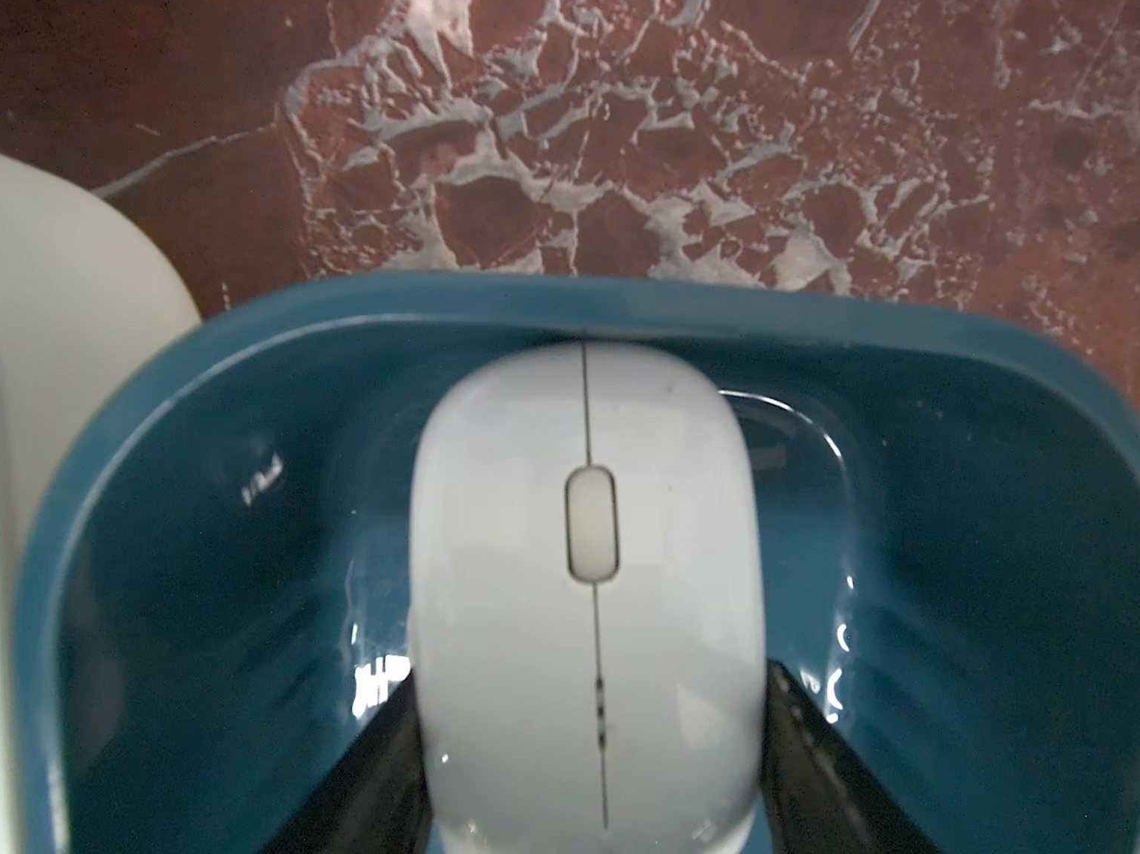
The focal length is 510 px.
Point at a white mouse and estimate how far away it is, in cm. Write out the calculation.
Pixel: (585, 618)
Edges: (411, 598), (762, 598)
Span in the image = 762 - 411 = 351 px
Physical span ≈ 5.5 cm
Distance from the camera = focal length * physical span / span in the image = 510 * 5.5 / 351 = 8.0 cm
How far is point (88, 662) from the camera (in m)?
0.070
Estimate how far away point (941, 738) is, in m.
0.115
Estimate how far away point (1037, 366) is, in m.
0.070
